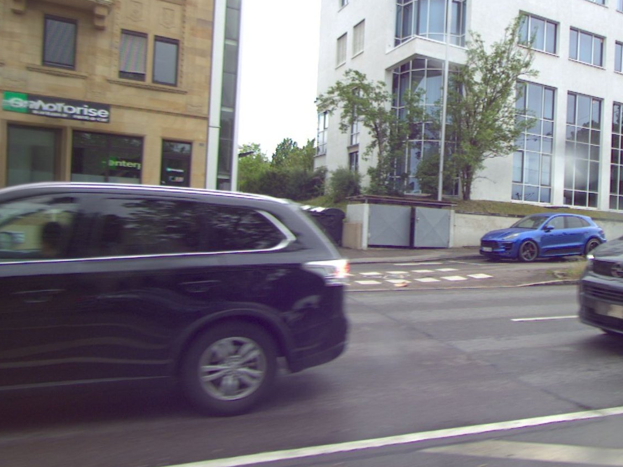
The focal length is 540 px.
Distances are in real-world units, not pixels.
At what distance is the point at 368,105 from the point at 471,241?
7.33 metres

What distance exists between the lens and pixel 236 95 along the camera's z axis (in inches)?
1087

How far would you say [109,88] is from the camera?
2076cm

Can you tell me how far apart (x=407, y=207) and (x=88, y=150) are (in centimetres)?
1348

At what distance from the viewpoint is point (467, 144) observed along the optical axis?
21084 millimetres

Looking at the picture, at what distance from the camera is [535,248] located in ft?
54.7

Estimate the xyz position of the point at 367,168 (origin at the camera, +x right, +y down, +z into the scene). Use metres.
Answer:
(2.50, -2.77, 23.97)

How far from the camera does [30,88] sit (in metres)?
19.2

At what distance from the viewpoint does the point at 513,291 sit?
9.66 metres

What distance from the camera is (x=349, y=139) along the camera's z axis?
30.2 meters

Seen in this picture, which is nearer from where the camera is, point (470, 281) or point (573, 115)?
point (470, 281)

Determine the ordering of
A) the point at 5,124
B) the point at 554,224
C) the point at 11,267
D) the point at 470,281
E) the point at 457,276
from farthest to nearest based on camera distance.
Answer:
the point at 5,124 > the point at 554,224 > the point at 457,276 > the point at 470,281 > the point at 11,267

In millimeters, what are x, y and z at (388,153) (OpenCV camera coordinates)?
(3406, -3369, 23488)

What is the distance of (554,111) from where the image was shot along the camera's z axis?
1072 inches

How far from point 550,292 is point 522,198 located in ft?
51.0

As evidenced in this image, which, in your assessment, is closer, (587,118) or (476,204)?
(476,204)

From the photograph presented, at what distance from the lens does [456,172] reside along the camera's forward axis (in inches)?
1008

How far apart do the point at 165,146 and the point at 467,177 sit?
13.4 m

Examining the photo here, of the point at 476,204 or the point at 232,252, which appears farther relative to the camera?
the point at 476,204

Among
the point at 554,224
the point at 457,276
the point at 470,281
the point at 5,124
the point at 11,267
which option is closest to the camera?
the point at 11,267

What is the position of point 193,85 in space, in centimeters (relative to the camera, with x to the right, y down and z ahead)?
(-444, -545, 2167)

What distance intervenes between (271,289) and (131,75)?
61.8 ft

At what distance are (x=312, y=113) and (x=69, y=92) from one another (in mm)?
17907
